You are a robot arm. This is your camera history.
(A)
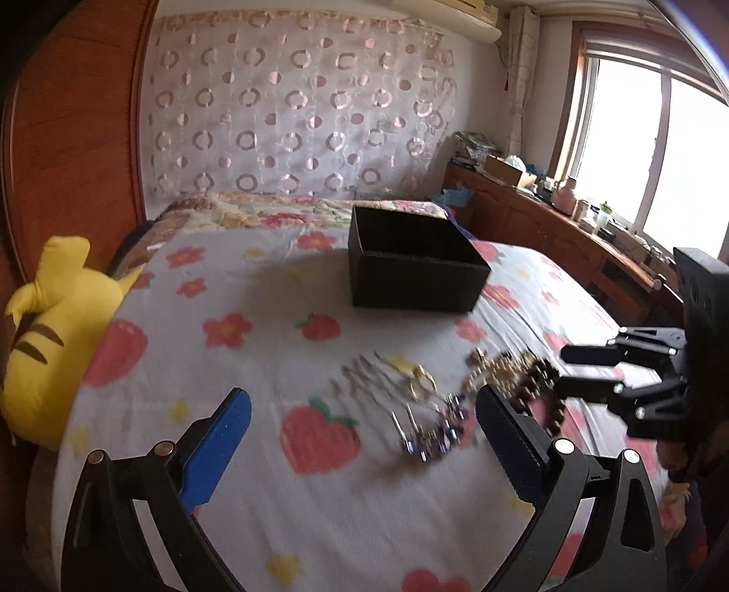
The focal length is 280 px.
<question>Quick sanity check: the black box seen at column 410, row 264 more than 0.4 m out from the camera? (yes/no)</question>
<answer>no</answer>
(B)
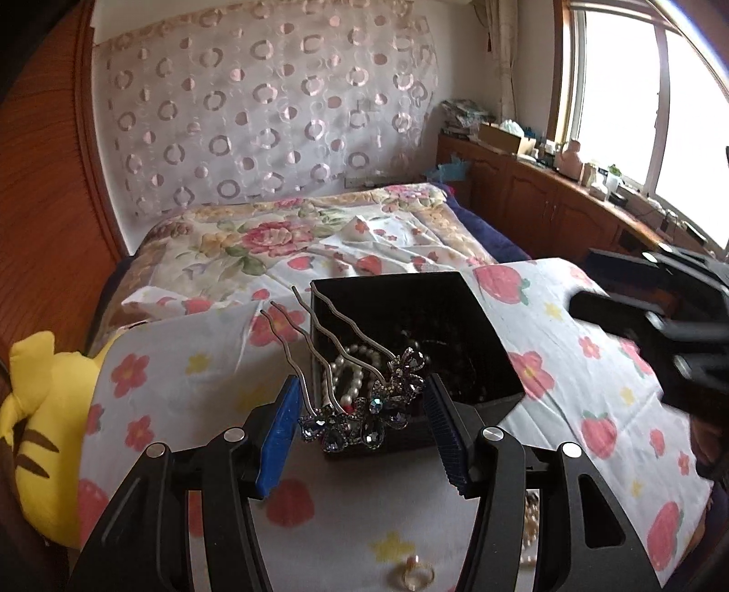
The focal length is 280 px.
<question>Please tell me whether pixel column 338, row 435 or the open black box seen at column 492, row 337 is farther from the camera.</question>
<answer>Farther: the open black box seen at column 492, row 337</answer>
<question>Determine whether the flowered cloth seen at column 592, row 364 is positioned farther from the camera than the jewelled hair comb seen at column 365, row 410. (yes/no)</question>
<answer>yes</answer>
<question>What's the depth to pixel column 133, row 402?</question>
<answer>Close to 0.183 m.</answer>
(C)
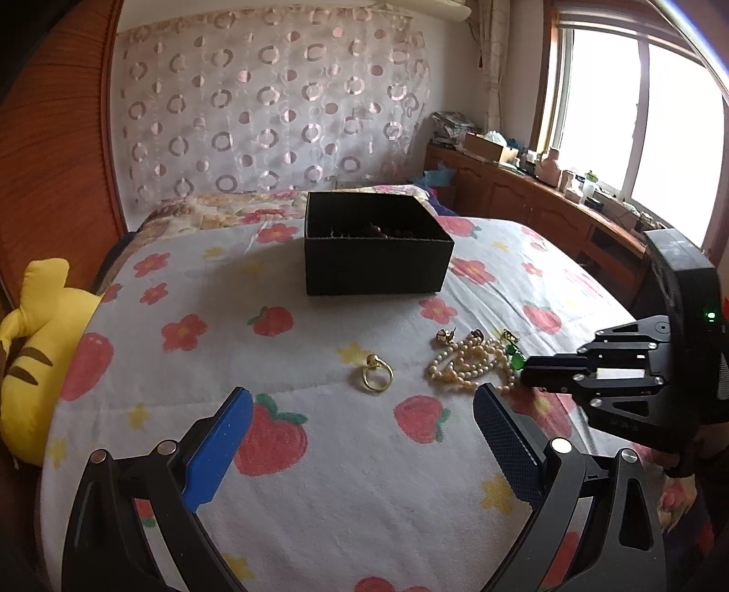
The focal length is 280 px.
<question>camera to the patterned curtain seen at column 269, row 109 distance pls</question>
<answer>I'd estimate 1.462 m.</answer>
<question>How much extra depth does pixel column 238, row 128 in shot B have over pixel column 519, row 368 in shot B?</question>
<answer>It's 1.150 m deeper.</answer>
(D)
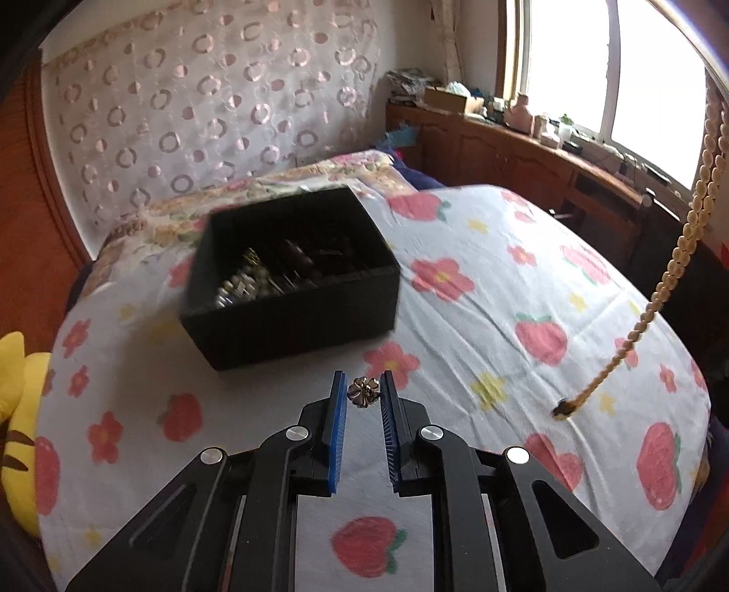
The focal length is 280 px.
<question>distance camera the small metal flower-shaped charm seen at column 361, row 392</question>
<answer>Roughly 0.118 m from the viewpoint.</answer>
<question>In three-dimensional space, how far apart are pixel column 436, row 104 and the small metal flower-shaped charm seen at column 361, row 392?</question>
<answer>~1.909 m</answer>
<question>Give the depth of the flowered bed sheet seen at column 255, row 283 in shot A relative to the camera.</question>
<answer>About 0.267 m.</answer>
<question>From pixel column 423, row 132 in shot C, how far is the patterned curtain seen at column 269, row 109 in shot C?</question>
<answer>roughly 1.210 m</answer>
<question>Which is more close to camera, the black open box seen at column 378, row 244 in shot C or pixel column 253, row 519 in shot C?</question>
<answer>Pixel column 253, row 519 in shot C, by the look of it.</answer>
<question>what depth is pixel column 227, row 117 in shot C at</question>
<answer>That's 1.387 m.</answer>
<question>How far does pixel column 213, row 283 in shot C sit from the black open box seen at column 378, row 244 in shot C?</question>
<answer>About 0.165 m, straight-line.</answer>
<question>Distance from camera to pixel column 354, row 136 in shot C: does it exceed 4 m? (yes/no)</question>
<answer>no</answer>
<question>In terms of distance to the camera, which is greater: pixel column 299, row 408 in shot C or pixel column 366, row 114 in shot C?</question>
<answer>Probably pixel column 366, row 114 in shot C.</answer>
